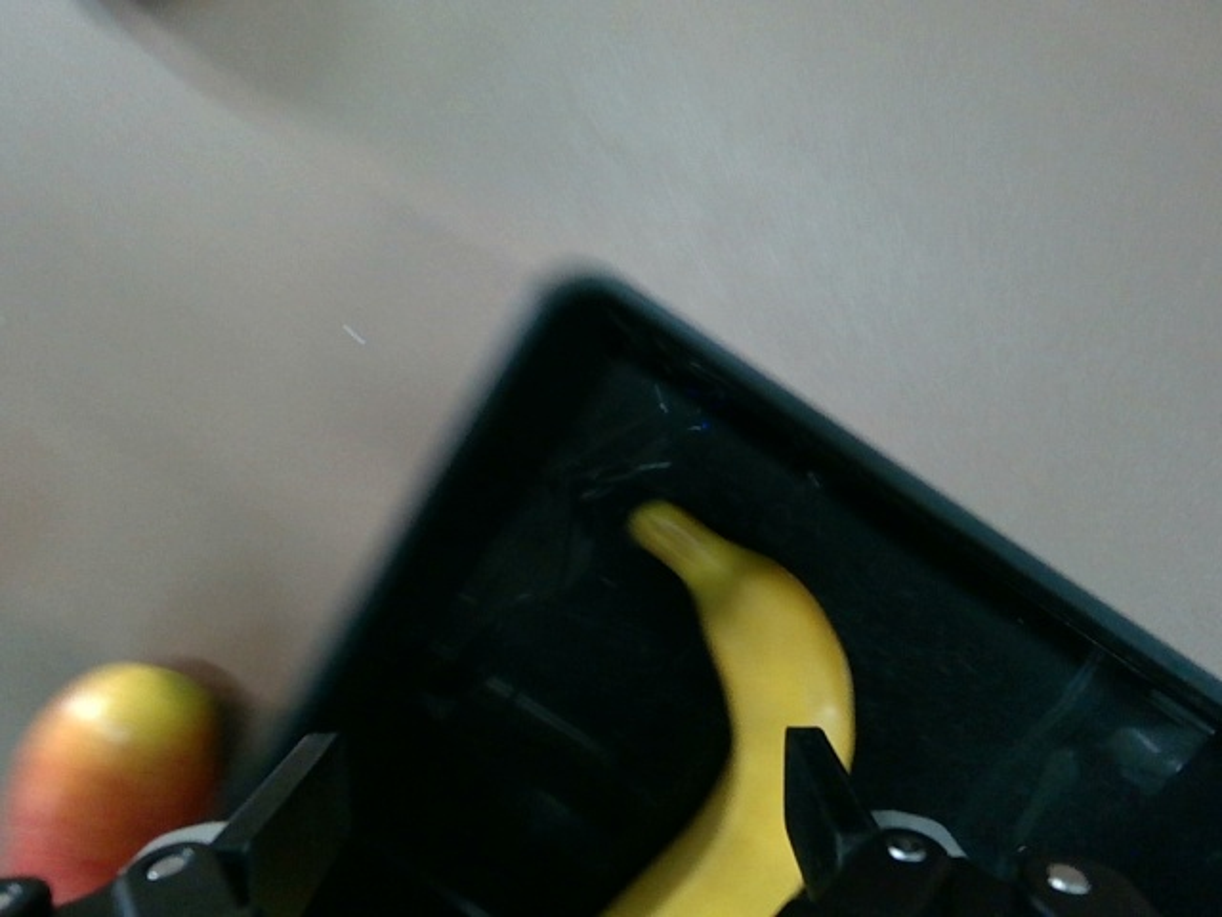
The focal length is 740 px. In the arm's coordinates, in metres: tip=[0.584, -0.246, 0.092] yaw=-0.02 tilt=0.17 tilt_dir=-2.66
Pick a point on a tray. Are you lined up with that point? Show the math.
Tray: at (556, 554)
Spot straight below the gripper: (627, 599)
Error right in the picture ≈ -0.025 m
Error up in the picture ≈ 0.015 m
Picture right, in the arm's axes = (cos(yaw), sin(yaw)) = (cos(-0.02), sin(-0.02)) = (1.000, -0.020)
Picture up, in the arm's axes = (-sin(yaw), cos(yaw)) = (0.020, 1.000)
Move = error right × picture right + error up × picture up = -0.025 × (1.000, -0.020) + 0.015 × (0.020, 1.000) = (-0.025, 0.015) m
Target = tip + move = (0.584, -0.246) + (-0.025, 0.015) = (0.559, -0.231) m
Distance to move = √((-0.025)² + 0.015²) = 0.029 m
Lined up (within 0.02 m)? 0.029 ≥ 0.02, so no
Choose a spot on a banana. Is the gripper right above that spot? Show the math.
Banana: at (774, 660)
Spot straight below the gripper: (627, 599)
Error right in the picture ≈ 0.048 m
Error up in the picture ≈ -0.006 m
Picture right, in the arm's axes = (cos(yaw), sin(yaw)) = (cos(-0.02), sin(-0.02)) = (1.000, -0.020)
Picture up, in the arm's axes = (-sin(yaw), cos(yaw)) = (0.020, 1.000)
Move = error right × picture right + error up × picture up = 0.048 × (1.000, -0.020) + (-0.006) × (0.020, 1.000) = (0.048, -0.007) m
Target = tip + move = (0.584, -0.246) + (0.048, -0.007) = (0.632, -0.253) m
Distance to move = √(0.048² + (-0.007)²) = 0.049 m
Lined up (within 0.02 m)? 0.049 ≥ 0.02, so no
